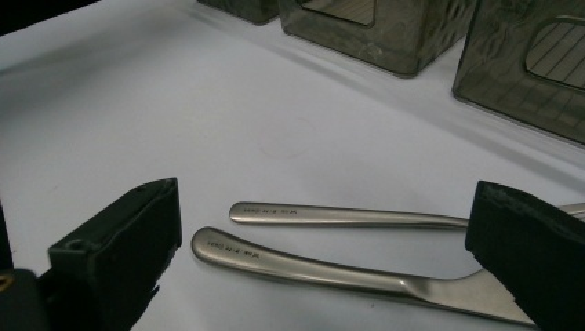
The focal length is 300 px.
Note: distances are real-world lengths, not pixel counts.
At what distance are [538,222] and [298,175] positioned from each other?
0.409 feet

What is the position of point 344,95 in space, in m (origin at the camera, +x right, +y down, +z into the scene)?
(0.038, -0.051, 0.221)

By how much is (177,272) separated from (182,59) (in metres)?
0.221

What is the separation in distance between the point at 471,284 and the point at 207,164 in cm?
15.6

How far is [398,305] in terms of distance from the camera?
0.125 metres

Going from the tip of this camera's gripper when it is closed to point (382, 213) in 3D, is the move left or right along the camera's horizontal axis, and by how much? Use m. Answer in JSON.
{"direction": "right", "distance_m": 0.036}

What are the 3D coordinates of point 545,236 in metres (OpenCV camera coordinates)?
(0.054, 0.015, 0.063)

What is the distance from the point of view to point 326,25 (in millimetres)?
249

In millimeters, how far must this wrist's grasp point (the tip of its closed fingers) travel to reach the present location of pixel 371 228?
54

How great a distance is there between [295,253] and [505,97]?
0.152 metres

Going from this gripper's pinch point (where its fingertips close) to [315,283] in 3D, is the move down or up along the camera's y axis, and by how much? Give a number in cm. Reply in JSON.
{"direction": "down", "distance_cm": 4.6}

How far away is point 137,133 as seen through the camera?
22.9cm

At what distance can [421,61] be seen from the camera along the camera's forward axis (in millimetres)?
217

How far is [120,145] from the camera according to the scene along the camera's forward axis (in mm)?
223

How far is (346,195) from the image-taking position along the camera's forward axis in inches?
6.47

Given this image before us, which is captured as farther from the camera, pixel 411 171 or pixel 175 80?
pixel 175 80

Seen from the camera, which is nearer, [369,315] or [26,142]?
[369,315]

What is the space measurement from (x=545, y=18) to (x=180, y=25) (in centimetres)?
34.4

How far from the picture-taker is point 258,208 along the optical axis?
16.3 cm

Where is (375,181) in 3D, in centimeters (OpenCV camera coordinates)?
(4.7, 0.9, 16.7)

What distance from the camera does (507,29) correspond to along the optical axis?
15.5cm

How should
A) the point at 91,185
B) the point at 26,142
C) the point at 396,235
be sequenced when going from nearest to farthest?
the point at 396,235 → the point at 91,185 → the point at 26,142

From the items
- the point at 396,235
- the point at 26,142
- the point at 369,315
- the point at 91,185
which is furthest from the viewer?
the point at 26,142

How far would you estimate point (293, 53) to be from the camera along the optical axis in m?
0.272

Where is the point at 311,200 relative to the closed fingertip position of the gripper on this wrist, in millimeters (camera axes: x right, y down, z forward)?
(2, 13, 53)

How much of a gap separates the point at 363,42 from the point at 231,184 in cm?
14.9
